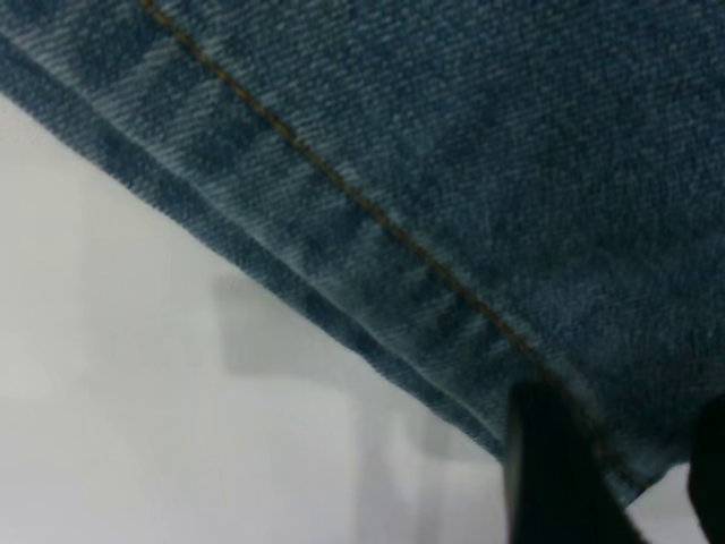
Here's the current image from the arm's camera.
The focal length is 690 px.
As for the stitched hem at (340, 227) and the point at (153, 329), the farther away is the point at (153, 329).
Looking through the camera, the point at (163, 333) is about 0.134 m away.
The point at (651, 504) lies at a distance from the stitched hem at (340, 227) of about 0.079 m.
